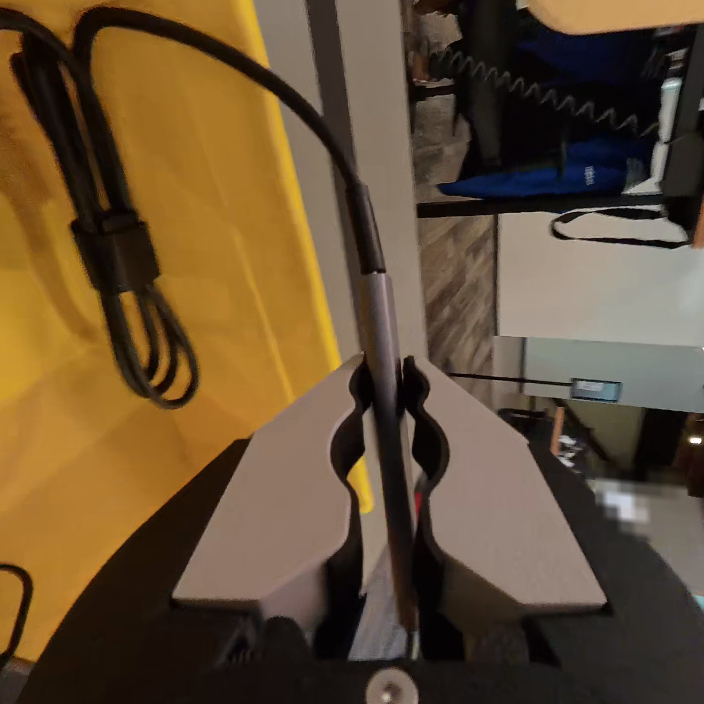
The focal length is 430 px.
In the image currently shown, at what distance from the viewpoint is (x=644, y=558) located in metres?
0.063

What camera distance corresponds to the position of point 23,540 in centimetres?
17.3

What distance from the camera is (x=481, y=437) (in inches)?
3.64

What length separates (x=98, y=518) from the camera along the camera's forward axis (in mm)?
198

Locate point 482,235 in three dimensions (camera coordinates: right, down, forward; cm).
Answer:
(122.1, -102.5, 400.2)

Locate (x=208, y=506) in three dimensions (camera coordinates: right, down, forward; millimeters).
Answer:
(-26, 29, 78)

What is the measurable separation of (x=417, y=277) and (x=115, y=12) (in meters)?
0.457

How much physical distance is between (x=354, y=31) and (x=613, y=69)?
1.756m

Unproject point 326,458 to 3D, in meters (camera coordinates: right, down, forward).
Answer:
(-0.005, 0.023, 0.088)

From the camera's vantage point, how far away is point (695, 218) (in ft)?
4.167

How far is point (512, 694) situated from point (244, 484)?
2.23 inches

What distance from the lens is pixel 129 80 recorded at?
0.148 metres

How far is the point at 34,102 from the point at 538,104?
1588mm

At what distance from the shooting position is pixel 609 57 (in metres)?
1.649

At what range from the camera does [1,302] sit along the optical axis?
0.552ft

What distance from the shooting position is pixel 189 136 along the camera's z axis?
15.0cm
